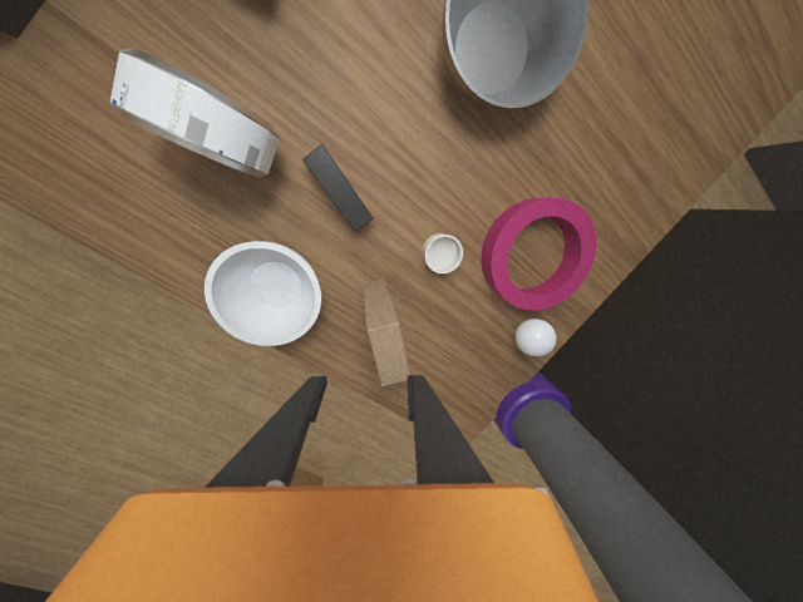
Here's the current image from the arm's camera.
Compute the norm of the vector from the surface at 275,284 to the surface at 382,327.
13.7 centimeters

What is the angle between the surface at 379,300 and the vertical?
0°

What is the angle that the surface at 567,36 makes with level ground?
76°

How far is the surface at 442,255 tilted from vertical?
90°

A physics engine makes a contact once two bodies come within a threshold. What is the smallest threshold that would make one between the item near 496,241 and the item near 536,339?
1.4 centimeters

